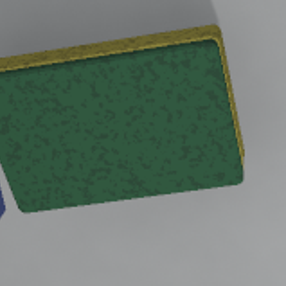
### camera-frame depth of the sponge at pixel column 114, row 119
8.1 in.

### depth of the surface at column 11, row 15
8.6 in.

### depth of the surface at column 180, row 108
7.8 in.

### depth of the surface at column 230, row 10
7.8 in.

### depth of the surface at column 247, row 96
8.5 in.

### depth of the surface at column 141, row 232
10.3 in.

